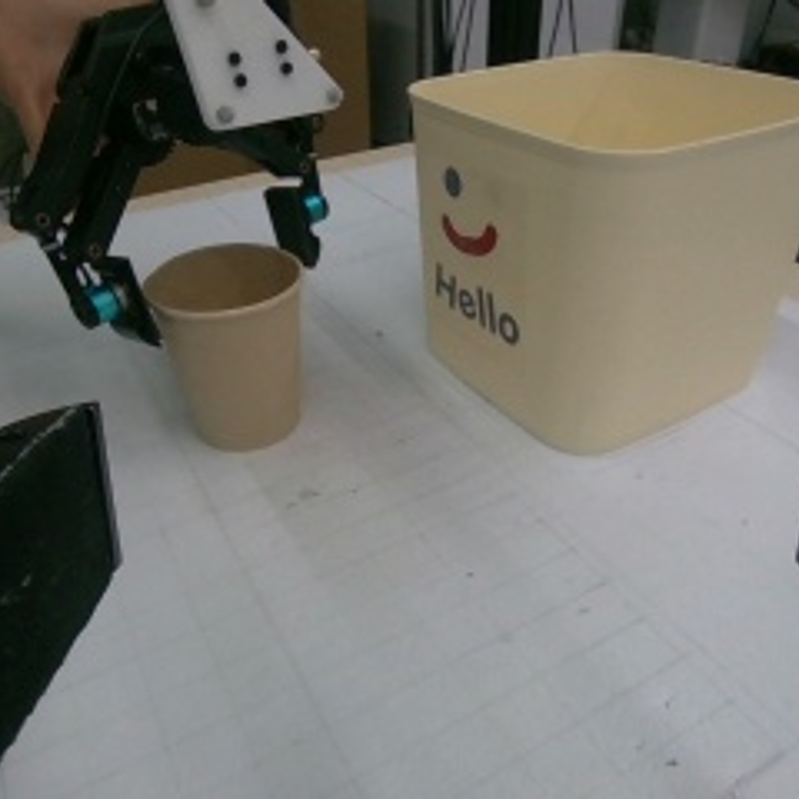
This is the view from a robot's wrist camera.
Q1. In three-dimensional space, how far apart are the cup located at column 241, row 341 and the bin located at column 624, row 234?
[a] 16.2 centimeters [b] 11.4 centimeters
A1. a

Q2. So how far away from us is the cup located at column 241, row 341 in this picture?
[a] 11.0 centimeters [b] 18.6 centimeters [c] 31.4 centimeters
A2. c

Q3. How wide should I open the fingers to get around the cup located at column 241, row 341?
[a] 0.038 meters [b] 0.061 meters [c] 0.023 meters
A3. b

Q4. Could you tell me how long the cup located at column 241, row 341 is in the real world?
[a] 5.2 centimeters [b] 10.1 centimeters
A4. b

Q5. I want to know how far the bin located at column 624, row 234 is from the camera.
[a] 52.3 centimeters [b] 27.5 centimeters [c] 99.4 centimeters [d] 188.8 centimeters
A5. b

